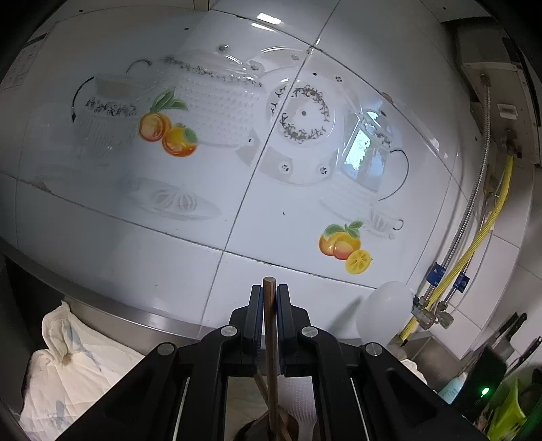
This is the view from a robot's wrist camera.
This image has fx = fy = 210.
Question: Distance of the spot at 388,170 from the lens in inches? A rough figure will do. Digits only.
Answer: 9

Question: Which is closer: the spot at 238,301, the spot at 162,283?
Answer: spot at 162,283

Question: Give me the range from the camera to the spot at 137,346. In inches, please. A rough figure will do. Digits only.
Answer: 8

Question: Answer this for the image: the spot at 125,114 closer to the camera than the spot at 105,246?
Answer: Yep

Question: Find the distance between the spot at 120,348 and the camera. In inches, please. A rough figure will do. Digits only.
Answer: 7

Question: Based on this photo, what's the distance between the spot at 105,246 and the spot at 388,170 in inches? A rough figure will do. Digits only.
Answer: 14

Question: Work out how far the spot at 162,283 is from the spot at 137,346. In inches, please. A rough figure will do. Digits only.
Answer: 4

